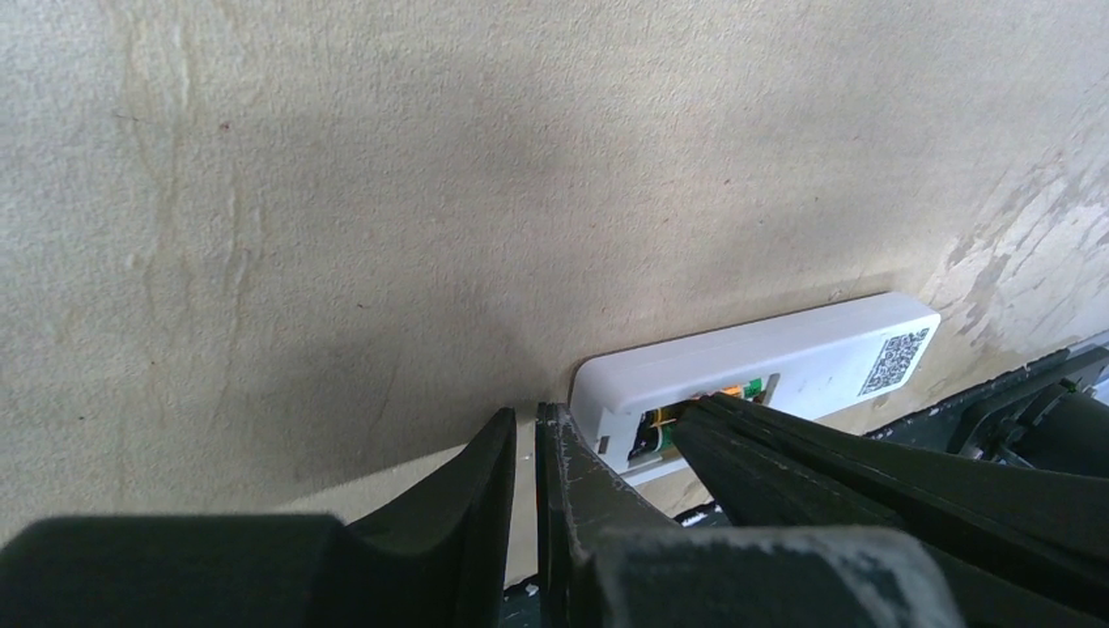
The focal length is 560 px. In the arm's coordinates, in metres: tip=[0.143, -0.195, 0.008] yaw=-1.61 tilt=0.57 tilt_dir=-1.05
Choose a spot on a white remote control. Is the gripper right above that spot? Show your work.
White remote control: at (798, 356)
Where the gripper would land: (526, 403)
Error right in the picture ≈ 0.081 m
Error up in the picture ≈ 0.001 m
Picture right, in the arm's axes = (cos(yaw), sin(yaw)) = (cos(-1.61), sin(-1.61)) = (-0.039, -0.999)
Picture up, in the arm's axes = (-sin(yaw), cos(yaw)) = (0.999, -0.039)
Move = error right * picture right + error up * picture up = 0.081 * (-0.039, -0.999) + 0.001 * (0.999, -0.039) = (-0.002, -0.081) m
Goal = tip + move = (0.143, -0.195) + (-0.002, -0.081) = (0.141, -0.276) m
Length of the move = sqrt((-0.002)^2 + (-0.081)^2) = 0.081 m
Lined up (within 0.02 m)? 0.081 >= 0.02, so no
